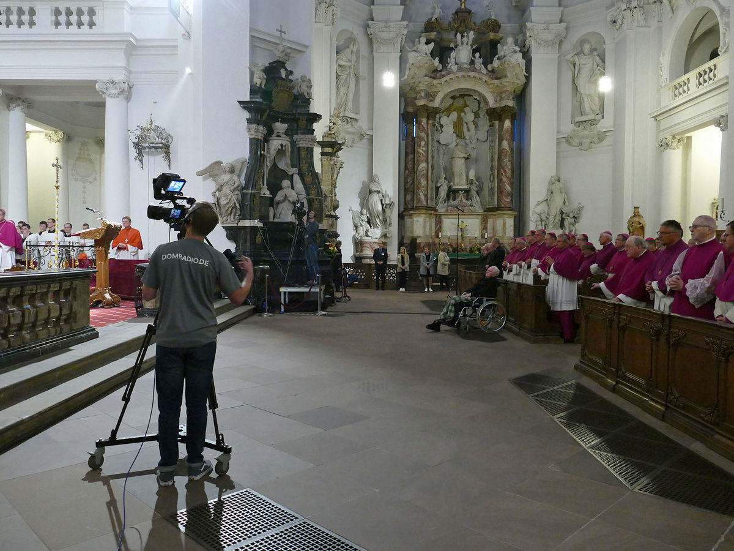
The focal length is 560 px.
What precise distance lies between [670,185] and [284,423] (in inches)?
736

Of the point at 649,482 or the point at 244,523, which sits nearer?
the point at 244,523

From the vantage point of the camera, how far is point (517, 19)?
24.4 m

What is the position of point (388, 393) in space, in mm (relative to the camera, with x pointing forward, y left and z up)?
(5891, -227, -1236)

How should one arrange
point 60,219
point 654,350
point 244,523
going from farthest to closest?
point 60,219 > point 654,350 > point 244,523

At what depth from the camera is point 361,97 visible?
75.2 feet

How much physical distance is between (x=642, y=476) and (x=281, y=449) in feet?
8.32

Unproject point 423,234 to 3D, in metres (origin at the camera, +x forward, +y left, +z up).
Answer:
(22.98, -2.31, 1.66)

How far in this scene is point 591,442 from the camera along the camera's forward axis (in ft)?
14.7

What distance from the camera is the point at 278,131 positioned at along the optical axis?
549 inches

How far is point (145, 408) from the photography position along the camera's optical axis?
5.21 m

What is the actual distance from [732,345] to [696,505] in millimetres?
1371

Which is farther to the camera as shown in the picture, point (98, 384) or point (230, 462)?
point (98, 384)

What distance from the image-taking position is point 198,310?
11.3 ft

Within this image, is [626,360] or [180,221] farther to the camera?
[626,360]

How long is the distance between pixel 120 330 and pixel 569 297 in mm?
6817

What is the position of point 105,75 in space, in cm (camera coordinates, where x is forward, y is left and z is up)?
(1603, 743, 568)

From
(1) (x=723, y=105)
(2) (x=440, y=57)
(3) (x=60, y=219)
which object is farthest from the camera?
(2) (x=440, y=57)

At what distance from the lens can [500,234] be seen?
23.1 m

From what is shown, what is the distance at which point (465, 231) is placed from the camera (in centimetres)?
2348

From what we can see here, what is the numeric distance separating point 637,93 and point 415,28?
939 centimetres

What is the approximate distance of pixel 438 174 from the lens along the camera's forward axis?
24562mm

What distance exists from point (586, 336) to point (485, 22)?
1964 cm
